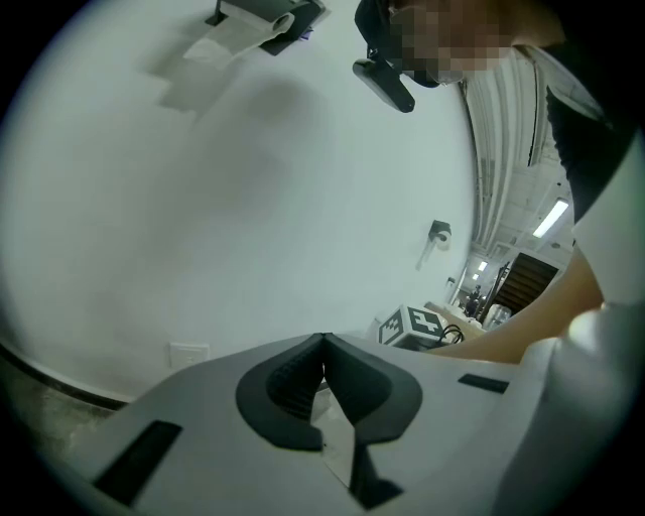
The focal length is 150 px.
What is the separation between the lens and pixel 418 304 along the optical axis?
1146mm

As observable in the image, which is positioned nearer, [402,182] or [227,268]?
[227,268]

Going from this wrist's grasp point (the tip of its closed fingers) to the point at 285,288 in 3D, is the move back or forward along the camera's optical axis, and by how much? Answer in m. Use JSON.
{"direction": "forward", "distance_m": 0.234}

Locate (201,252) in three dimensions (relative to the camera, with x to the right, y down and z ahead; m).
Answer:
(-0.202, -0.010, 0.220)

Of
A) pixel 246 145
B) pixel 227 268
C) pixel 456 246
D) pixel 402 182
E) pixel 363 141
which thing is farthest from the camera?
pixel 456 246

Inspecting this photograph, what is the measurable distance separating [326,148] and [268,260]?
0.263 meters

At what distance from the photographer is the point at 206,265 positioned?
0.231 m

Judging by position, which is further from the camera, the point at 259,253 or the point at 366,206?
the point at 366,206

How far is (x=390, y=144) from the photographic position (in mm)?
377

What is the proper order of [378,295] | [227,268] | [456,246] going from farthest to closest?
[456,246] > [378,295] > [227,268]

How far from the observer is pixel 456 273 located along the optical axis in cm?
235.9

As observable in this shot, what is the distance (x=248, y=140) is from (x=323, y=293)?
0.386 m

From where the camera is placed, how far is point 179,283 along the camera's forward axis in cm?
21.0

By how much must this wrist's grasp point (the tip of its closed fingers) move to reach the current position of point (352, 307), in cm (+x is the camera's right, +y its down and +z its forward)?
(10.6, 12.5, 41.9)

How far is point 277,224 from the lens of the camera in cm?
28.4

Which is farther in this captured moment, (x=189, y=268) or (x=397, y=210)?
(x=397, y=210)

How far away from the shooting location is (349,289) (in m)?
0.482

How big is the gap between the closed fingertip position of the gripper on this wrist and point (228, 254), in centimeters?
23.0

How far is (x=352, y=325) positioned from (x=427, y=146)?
0.846 m

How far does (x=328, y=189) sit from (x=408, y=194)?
1.262ft

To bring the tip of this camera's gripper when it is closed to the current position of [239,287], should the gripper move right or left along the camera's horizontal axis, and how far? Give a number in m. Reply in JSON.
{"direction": "left", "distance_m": 0.169}

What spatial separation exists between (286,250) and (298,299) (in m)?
0.137

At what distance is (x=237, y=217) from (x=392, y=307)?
2.730ft

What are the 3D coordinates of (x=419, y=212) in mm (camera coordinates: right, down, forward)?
(452, -212, 610)

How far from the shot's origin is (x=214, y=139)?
17.1 centimetres

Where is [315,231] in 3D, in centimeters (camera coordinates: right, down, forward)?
(-1.0, -6.1, 33.9)

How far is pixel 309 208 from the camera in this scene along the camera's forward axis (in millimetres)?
312
